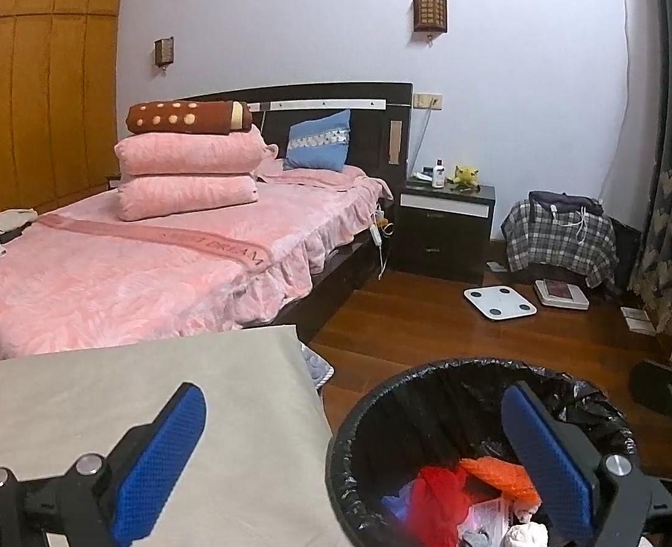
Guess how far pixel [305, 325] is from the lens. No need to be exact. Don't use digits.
One hundred thirty-five centimetres.

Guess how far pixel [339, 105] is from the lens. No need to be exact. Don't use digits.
Two hundred fifteen centimetres.

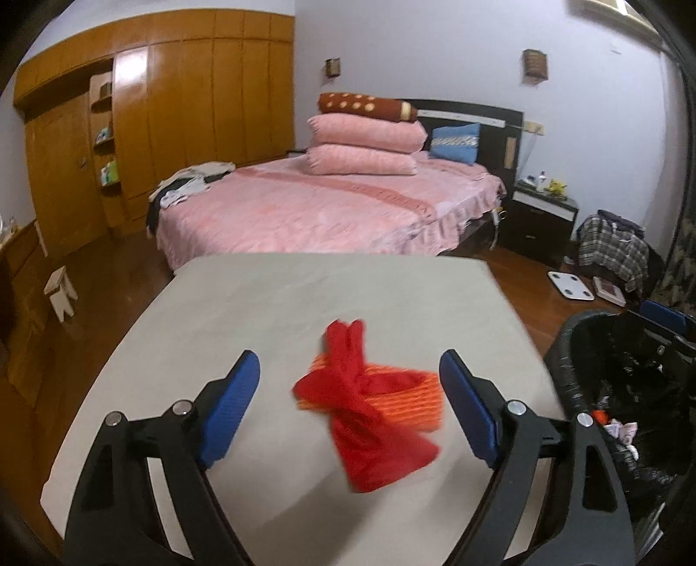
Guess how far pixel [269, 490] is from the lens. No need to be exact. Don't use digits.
Sixteen centimetres.

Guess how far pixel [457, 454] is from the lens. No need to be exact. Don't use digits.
Eighteen centimetres.

